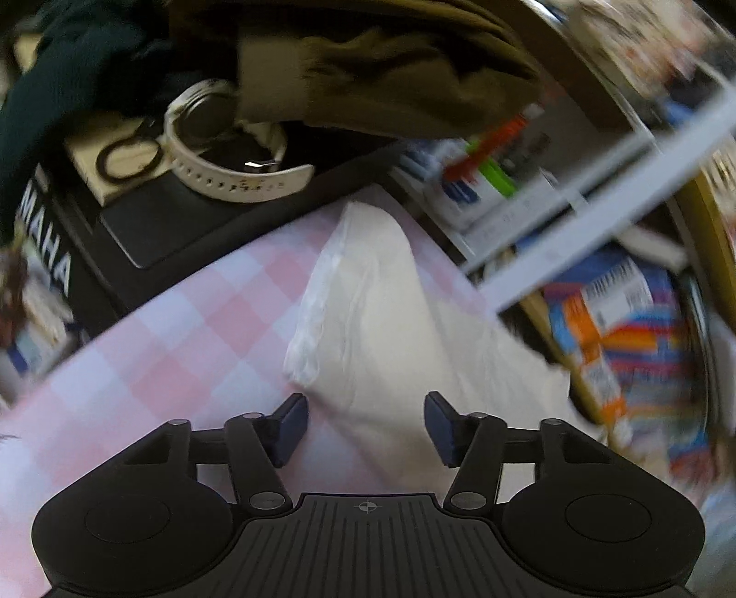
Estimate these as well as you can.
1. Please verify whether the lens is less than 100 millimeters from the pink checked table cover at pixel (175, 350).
no
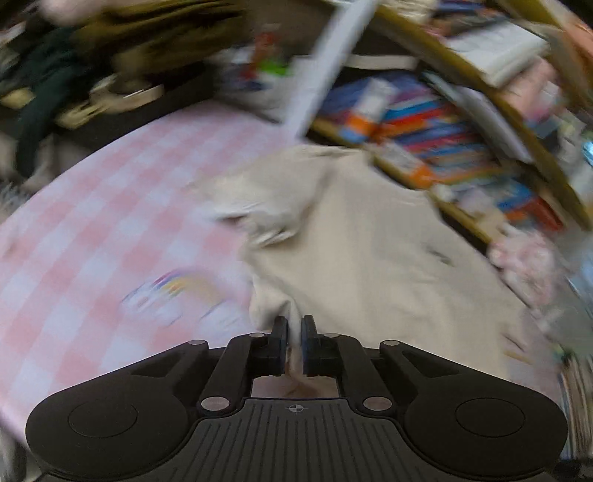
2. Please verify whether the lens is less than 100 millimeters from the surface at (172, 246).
no
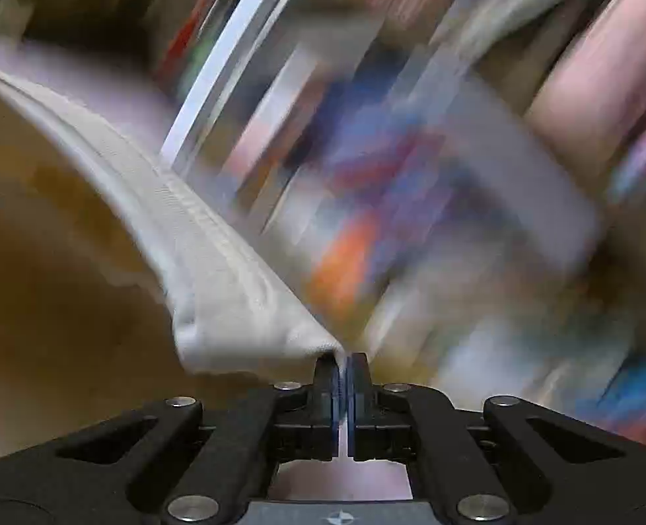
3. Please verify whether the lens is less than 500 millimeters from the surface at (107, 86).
no
